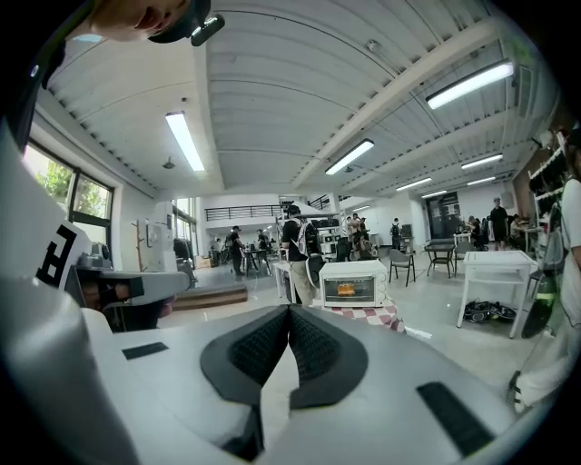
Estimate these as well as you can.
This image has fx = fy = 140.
The straight-line distance between the spot at pixel column 343, row 300 and the oven near column 351, row 281 is 0.13 m.
The distance from the camera to the oven near column 351, row 281 is 0.82 m.
The distance of the spot at pixel column 359, row 180 from the spot at pixel column 371, row 293 is about 4.11 m.
distance from the spot at pixel column 402, row 273 to the spot at pixel column 299, row 169 is roughly 3.82 m
From the look of it, the spot at pixel column 343, row 300 is 0.82 m from the camera.
From where the picture was taken, the spot at pixel column 299, row 169 is about 3.12 m away.
Along the camera's viewing axis, the spot at pixel column 371, row 293 is 0.75 m out.
